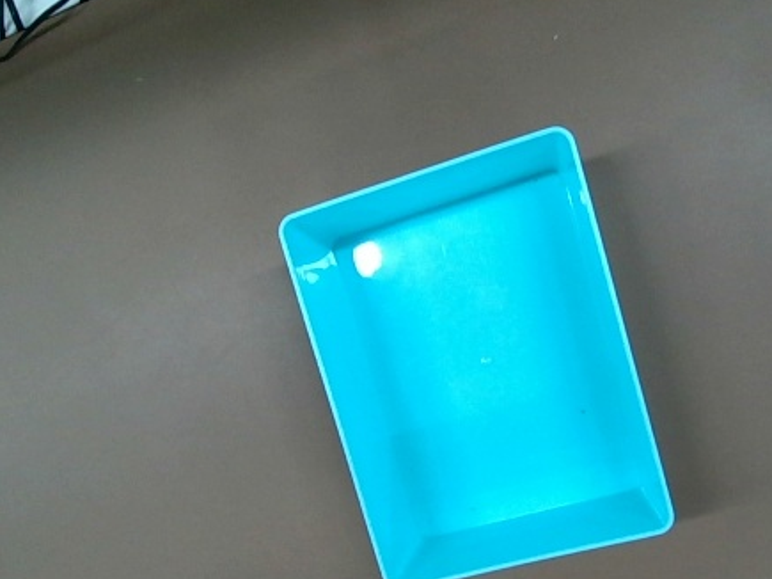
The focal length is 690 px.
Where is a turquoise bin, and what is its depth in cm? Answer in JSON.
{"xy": [480, 377], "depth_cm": 62.5}
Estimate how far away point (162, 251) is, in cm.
66.2
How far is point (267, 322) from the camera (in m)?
0.655
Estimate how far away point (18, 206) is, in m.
0.677
